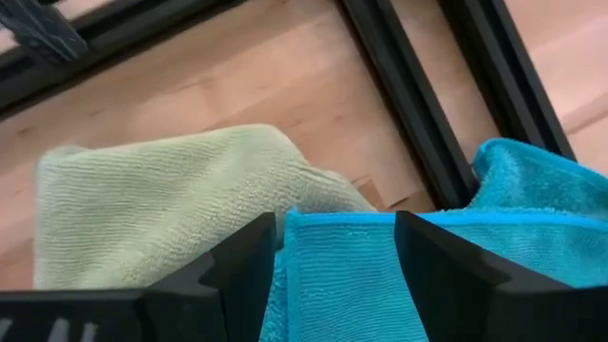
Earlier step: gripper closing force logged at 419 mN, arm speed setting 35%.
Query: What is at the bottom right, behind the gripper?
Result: It is a bright blue cloth that looks like a towel.
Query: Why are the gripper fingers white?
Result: They aren't white; the gripper fingers are black.
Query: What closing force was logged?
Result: 419 mN
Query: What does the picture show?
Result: Black gripper fingers are over a pale green cloth and a blue cloth on a wooden surface, with black bars nearby.
Query: Find the distance between the pale green towel located at (x=152, y=199) and the camera. Answer in cm. Just the number.
Result: 14.8
Query: Which sits further from the lens, the spot at pixel (x=443, y=132) or the spot at pixel (x=322, y=293)?
Result: spot at pixel (x=443, y=132)
Query: Depth reading at the spot at pixel (x=149, y=31) (cm)? Just the number.
Result: 16.3
